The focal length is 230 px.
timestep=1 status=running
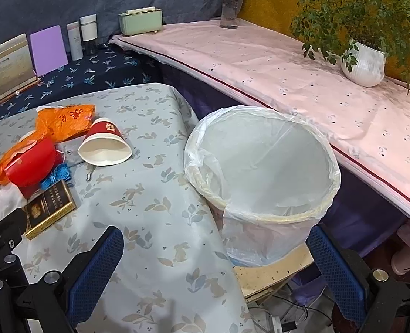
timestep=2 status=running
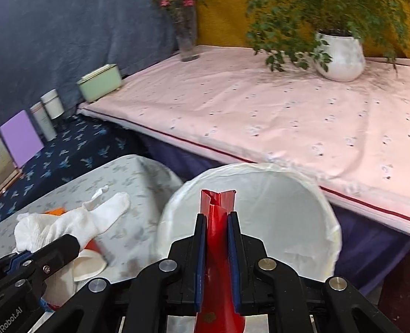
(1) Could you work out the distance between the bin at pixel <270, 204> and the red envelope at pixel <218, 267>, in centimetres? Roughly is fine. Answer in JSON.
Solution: {"estimate_cm": 33}
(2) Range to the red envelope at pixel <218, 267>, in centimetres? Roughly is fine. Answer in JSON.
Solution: {"estimate_cm": 10}
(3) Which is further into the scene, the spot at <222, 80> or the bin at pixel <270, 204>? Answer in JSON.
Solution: {"estimate": "spot at <222, 80>"}
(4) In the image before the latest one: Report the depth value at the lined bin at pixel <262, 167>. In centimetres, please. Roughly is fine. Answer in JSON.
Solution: {"estimate_cm": 51}
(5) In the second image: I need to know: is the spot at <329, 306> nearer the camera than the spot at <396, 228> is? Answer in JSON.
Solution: {"estimate": true}
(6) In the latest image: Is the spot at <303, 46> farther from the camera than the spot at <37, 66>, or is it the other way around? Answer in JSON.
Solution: {"estimate": "spot at <37, 66>"}
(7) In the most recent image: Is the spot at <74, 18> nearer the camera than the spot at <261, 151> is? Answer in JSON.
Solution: {"estimate": false}
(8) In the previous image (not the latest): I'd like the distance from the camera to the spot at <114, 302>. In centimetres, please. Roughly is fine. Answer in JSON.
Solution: {"estimate_cm": 20}
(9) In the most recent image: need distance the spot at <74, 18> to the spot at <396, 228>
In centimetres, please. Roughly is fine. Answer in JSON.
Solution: {"estimate_cm": 128}
